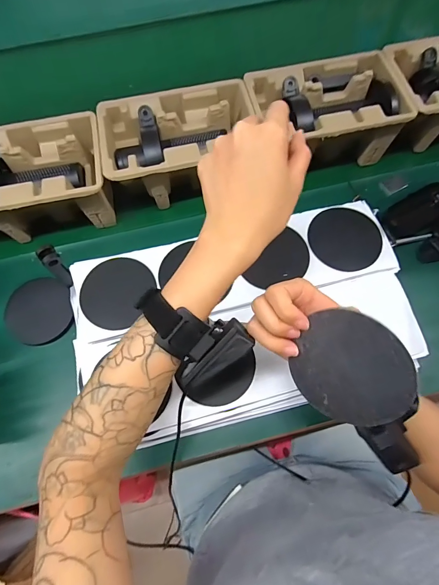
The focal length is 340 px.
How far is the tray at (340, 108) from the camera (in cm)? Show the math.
Endpoints: (255, 108), (416, 108)
Real size ≈ 26.2 cm
Apparent size = 416 − 255 = 161 px
Distance = focal length × real size / apparent size = 340 × 26.2 / 161 = 55.3 cm
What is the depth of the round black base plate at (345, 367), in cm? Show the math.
Endpoints: (289, 370), (416, 370)
Real size ≈ 9.7 cm
Apparent size = 416 − 289 = 127 px
Distance = focal length × real size / apparent size = 340 × 9.7 / 127 = 26.0 cm
